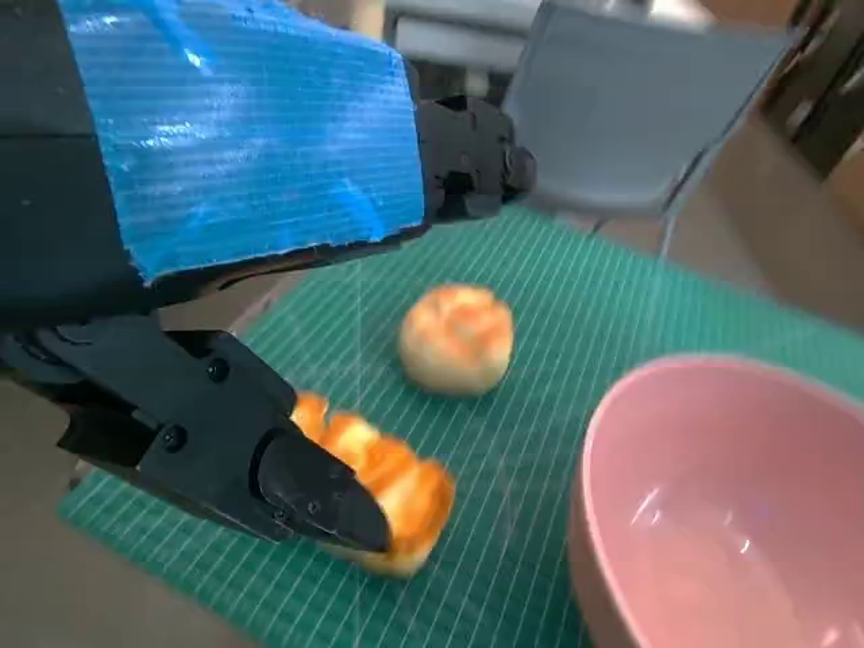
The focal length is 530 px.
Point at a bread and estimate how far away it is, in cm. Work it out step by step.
Pixel: (456, 331)
Edges: (398, 340), (512, 340)
Size in the image = 512 - 398 = 114 px
Physical size ≈ 7.3 cm
Depth = focal length × physical size / size in the image = 530 × 7.3 / 114 = 33.9 cm
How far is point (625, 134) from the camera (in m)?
0.917
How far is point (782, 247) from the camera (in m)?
1.860
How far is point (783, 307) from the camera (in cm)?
47.3
